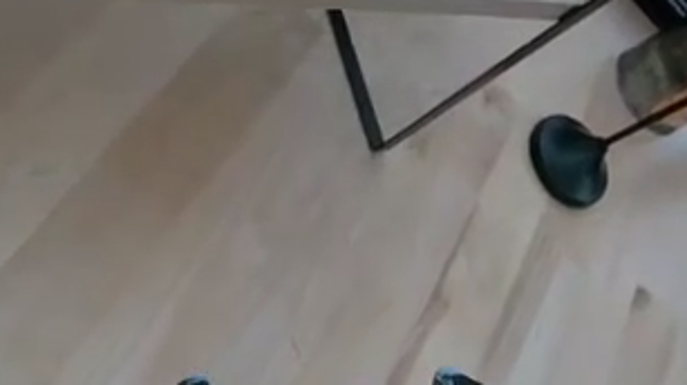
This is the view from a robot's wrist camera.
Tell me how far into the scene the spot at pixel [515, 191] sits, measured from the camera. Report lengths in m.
0.493 m, roughly.
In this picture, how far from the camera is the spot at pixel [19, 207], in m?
The camera is 0.302 m from the spot at pixel [19, 207].
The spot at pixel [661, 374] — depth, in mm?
Roughly 511 mm from the viewpoint.
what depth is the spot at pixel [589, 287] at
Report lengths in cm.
Roughly 50.1 cm.
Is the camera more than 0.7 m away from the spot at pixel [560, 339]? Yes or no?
no
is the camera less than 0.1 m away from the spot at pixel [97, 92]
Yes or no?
no
